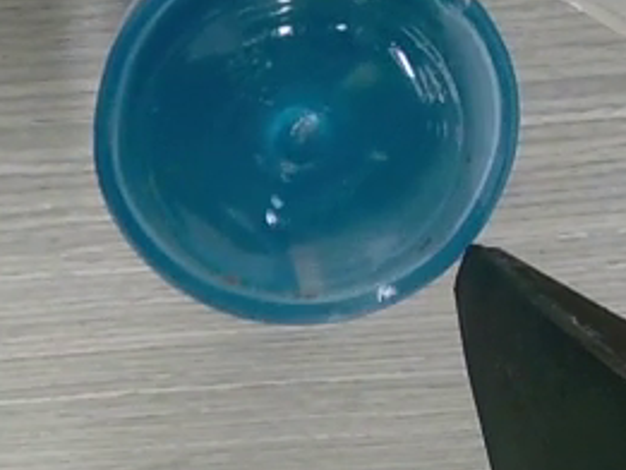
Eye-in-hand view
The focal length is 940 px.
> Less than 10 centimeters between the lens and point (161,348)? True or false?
false
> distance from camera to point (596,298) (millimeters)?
246 millimeters
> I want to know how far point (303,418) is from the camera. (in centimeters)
25.3 centimeters
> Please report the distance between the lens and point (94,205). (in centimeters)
21.8 centimeters
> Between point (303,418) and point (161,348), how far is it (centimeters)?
4.3 centimeters
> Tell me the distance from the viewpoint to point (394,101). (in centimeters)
13.9 centimeters
